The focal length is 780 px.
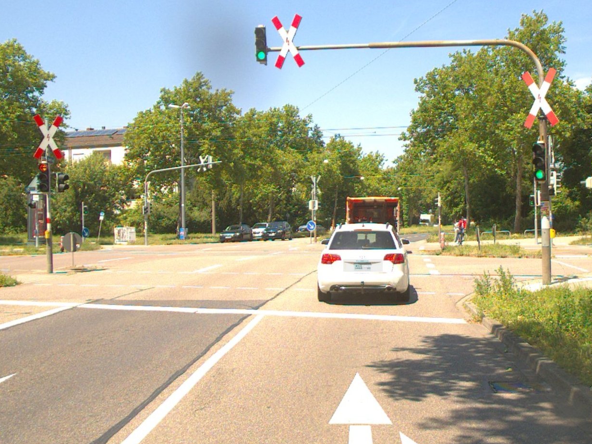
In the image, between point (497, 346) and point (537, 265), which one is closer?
point (497, 346)

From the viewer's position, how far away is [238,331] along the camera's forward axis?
10.7 meters

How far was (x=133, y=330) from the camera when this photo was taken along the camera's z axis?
36.6ft

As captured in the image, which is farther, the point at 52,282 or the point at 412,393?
the point at 52,282

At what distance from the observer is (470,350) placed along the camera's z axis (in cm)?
911

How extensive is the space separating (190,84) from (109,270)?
4874 cm

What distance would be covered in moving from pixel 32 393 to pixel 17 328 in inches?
184

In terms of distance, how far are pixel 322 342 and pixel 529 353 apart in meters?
2.55

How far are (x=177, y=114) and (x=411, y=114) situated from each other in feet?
71.6

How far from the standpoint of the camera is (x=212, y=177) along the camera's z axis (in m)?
76.4

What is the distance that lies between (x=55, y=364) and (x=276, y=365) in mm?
2355

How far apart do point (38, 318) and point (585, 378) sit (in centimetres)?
879

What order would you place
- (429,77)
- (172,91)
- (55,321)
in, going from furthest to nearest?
(172,91), (429,77), (55,321)

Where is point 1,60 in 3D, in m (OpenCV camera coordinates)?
(-22.91, -12.06, 62.68)

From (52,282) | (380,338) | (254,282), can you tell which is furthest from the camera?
(52,282)

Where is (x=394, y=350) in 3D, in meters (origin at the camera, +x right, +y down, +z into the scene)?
(1.17, 1.45, 9.16)

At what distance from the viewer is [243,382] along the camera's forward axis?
745cm

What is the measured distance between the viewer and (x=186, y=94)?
7029cm

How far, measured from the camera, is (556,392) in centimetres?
687

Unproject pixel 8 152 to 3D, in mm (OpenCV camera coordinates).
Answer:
(-23627, -5505, 66319)

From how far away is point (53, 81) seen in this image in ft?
218

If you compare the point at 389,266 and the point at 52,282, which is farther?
the point at 52,282

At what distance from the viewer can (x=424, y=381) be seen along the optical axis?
740 centimetres
